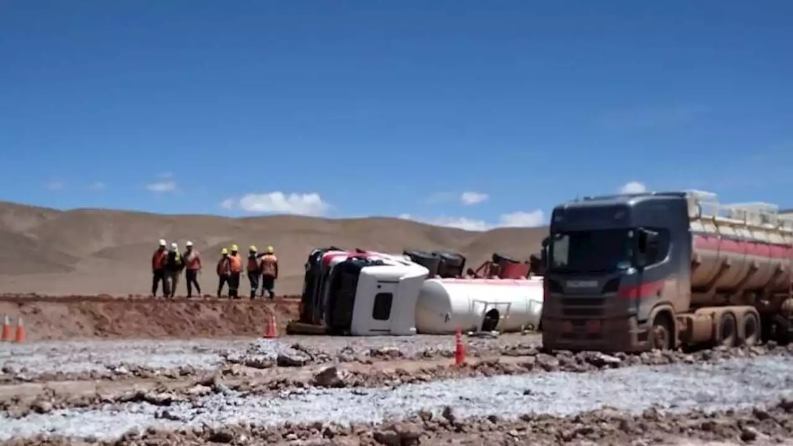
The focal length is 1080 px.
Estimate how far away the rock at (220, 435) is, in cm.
1136.7
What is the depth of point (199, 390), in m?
14.727
